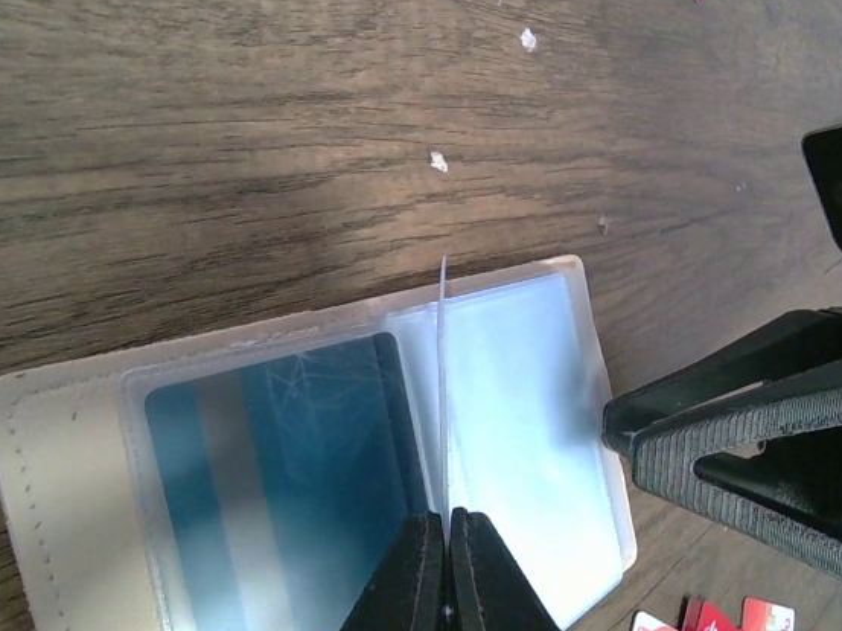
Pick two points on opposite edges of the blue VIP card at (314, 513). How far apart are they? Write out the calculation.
Real size ≈ 5.4 cm
Endpoints: (154, 546), (424, 492)
Apparent size = √((424 - 154)² + (546 - 492)²) = 275 px
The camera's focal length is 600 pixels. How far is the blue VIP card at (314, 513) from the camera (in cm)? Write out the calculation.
Distance = focal length · real size / apparent size = 600 · 5.4 / 275 = 11.8 cm
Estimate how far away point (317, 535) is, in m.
0.119
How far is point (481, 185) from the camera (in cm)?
17.2
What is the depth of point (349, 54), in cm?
14.6
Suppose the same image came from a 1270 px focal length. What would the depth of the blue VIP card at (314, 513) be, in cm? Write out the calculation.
Distance = focal length · real size / apparent size = 1270 · 5.4 / 275 = 24.9 cm
